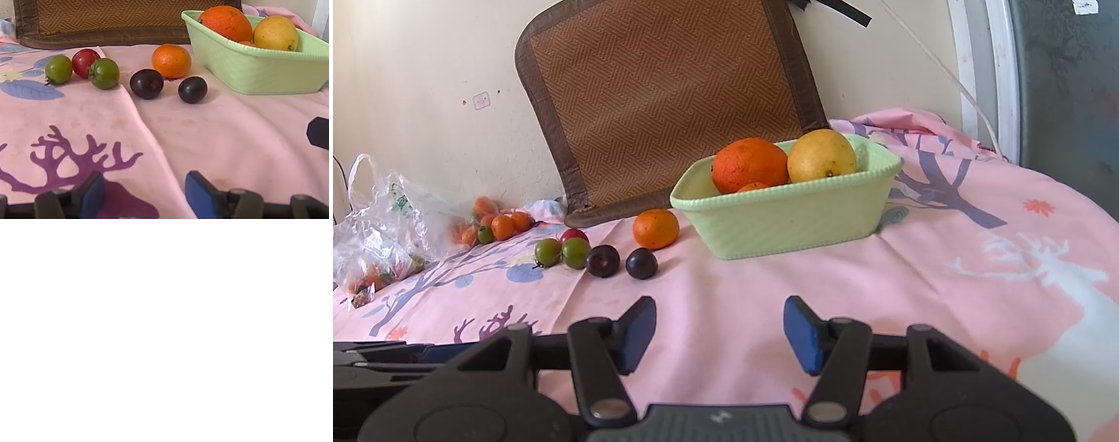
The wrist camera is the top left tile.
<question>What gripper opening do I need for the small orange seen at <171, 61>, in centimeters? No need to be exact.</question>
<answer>About 4 cm across.</answer>
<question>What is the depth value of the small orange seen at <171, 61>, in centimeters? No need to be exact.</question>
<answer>The depth is 29 cm.</answer>
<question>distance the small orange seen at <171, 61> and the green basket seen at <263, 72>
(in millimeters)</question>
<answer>Just about 91 mm.</answer>
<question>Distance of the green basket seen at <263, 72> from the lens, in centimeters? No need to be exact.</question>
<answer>Looks like 26 cm.</answer>
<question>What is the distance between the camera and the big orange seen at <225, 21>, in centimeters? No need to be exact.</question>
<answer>Depth: 33 cm.</answer>
